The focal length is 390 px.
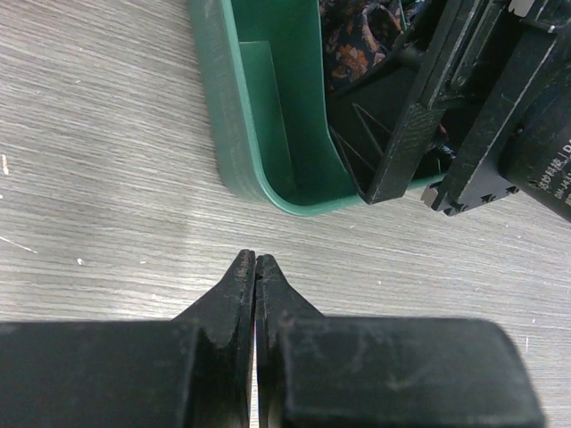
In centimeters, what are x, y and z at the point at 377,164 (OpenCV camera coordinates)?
(4.4, -2.4, 18.8)

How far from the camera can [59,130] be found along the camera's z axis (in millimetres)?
214

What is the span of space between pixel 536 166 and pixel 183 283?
0.198 meters

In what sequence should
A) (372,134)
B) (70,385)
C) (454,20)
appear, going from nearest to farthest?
(70,385) → (454,20) → (372,134)

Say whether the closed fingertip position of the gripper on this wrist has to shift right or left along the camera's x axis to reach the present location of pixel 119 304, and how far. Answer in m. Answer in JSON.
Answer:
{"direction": "left", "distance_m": 0.090}

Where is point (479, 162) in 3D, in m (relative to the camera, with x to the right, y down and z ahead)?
(0.073, -0.019, 0.151)

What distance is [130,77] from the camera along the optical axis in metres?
0.231

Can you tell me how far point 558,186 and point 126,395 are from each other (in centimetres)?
15.5

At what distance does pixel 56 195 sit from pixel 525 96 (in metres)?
0.230

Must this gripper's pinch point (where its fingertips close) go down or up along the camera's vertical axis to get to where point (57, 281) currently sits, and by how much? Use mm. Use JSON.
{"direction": "down", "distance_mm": 20}

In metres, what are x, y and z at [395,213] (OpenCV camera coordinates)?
(0.090, 0.000, 0.326)

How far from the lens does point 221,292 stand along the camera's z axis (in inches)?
3.95

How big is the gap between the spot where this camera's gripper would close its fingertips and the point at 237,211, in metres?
0.118

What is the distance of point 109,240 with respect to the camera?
0.227m

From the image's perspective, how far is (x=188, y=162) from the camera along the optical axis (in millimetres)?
248

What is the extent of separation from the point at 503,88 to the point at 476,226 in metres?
0.260

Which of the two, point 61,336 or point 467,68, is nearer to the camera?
point 61,336

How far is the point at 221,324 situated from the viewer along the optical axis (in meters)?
0.079

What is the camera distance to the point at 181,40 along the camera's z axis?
9.63 inches

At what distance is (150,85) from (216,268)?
126 millimetres

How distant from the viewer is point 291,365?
0.107 ft

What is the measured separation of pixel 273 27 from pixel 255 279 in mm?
205

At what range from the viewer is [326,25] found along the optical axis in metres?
0.246

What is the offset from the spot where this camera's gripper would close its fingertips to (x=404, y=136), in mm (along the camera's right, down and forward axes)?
(60, -50, 9)

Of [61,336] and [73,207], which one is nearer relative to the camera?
[61,336]

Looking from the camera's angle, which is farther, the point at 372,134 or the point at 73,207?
the point at 73,207

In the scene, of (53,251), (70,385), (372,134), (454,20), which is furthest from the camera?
(53,251)
